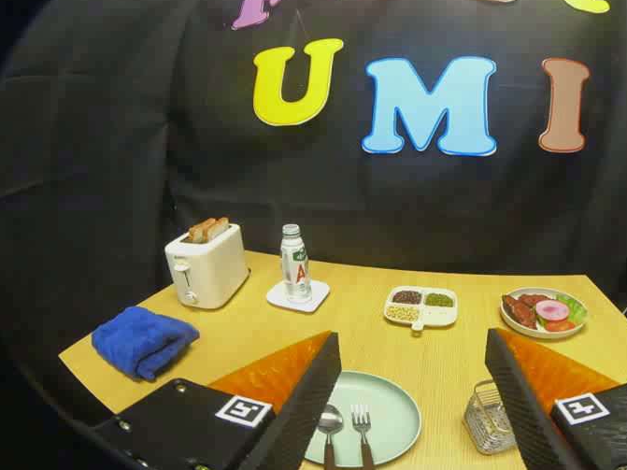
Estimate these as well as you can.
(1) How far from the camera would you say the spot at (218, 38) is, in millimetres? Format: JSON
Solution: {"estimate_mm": 902}
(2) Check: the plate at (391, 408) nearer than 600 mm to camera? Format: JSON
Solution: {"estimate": true}
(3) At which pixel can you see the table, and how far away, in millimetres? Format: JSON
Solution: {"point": [448, 362], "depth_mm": 450}
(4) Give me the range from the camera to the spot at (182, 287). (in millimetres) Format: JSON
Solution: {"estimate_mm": 660}
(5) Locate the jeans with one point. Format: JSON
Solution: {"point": null}
